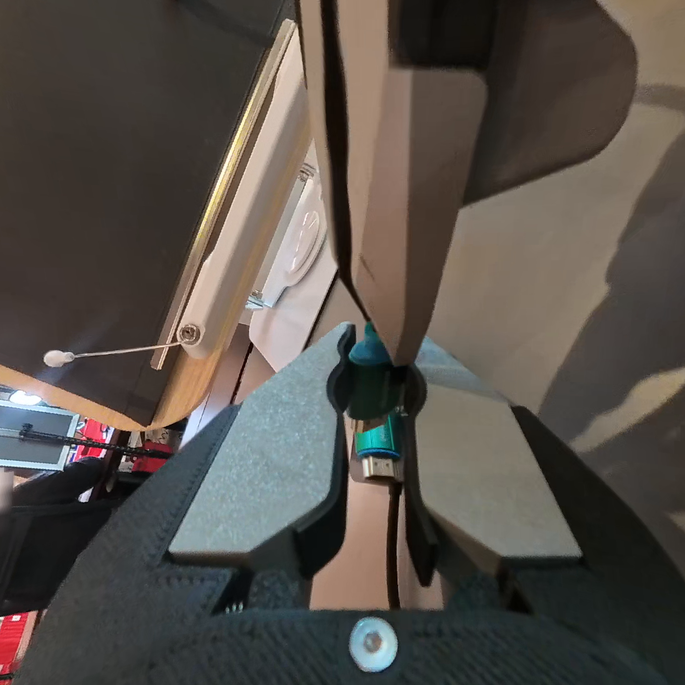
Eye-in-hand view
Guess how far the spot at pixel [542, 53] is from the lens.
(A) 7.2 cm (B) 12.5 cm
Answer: A
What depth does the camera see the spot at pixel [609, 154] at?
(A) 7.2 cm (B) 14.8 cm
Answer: B
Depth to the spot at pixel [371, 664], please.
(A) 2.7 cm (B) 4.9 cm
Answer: B
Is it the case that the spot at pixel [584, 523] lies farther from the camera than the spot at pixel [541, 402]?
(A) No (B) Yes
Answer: A
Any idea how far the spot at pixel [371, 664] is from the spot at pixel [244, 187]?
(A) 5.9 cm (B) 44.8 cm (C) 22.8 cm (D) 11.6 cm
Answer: C
